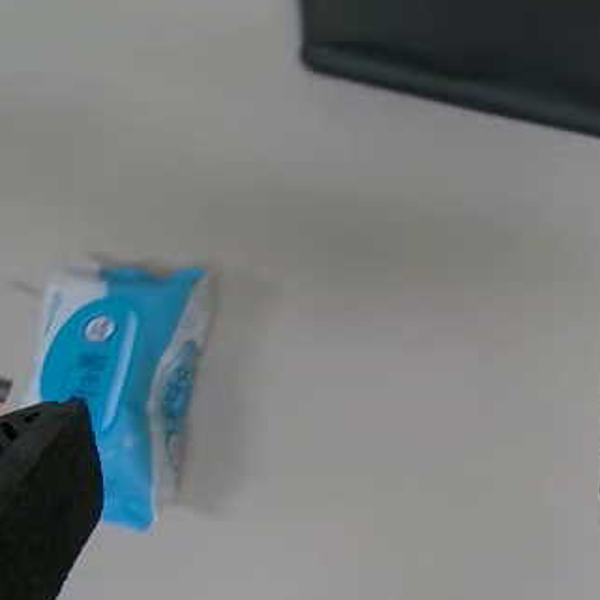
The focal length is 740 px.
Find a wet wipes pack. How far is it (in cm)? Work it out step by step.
Location: (122, 342)
Edges: (37, 370), (187, 401)
Apparent size = sqrt((187 - 37)**2 + (401 - 370)**2) = 153 px
Actual size ~ 7.7 cm
Depth = focal length * actual size / apparent size = 740 * 7.7 / 153 = 37.2 cm
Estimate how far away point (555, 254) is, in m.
0.46
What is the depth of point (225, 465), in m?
0.41
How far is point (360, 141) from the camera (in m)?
0.48
